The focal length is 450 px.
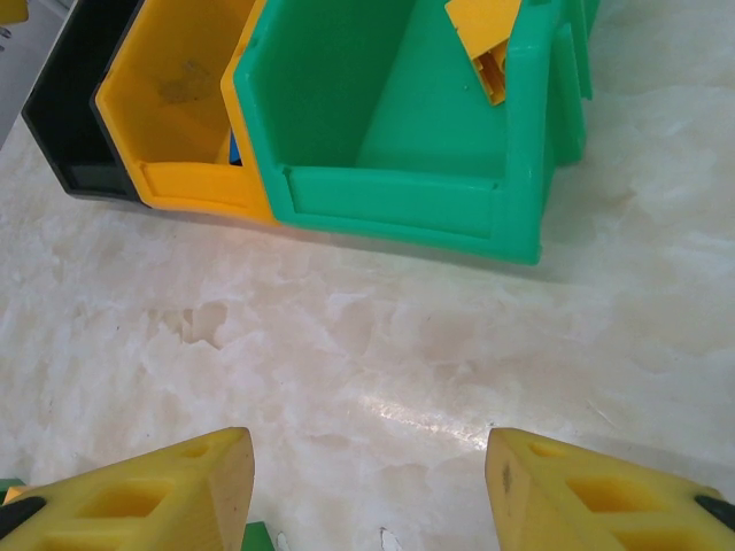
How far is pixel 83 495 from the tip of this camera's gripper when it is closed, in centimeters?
5.1

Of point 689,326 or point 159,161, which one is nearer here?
point 689,326

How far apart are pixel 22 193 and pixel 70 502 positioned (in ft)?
1.839

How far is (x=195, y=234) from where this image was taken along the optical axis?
0.297 metres

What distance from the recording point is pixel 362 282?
8.49 inches

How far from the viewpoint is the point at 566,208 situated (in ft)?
0.579

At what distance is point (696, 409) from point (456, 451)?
7.8 centimetres

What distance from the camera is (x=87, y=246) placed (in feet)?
1.218

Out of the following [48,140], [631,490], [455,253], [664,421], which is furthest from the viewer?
[48,140]

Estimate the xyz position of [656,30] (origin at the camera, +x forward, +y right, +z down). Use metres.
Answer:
(0.181, 0.117, -0.101)

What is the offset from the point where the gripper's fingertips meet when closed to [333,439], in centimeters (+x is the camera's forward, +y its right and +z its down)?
(10.3, -1.5, 3.4)

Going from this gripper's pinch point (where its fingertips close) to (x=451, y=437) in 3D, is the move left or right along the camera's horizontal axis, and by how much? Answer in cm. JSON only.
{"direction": "right", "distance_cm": 3.1}

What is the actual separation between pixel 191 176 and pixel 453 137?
13.8 centimetres

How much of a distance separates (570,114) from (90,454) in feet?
1.046

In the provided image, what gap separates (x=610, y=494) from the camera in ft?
0.233

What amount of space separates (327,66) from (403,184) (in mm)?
83

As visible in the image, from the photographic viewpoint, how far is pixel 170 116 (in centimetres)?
27.6

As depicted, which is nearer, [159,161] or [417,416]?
[417,416]

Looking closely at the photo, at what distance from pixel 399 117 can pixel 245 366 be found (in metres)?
0.152

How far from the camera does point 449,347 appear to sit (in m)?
0.183

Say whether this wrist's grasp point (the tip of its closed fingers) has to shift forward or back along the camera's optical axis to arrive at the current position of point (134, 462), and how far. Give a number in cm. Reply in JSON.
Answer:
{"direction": "back", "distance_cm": 1.9}

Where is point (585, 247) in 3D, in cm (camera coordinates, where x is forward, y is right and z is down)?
(16.8, 8.1, -1.2)

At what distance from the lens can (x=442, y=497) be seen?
0.165 m

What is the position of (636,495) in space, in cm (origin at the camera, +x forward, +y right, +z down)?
(6.7, 4.1, 3.2)

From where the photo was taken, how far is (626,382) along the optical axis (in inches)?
5.80

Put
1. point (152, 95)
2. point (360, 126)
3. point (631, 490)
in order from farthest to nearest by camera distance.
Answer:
point (152, 95)
point (360, 126)
point (631, 490)

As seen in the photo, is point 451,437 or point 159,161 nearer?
point 451,437
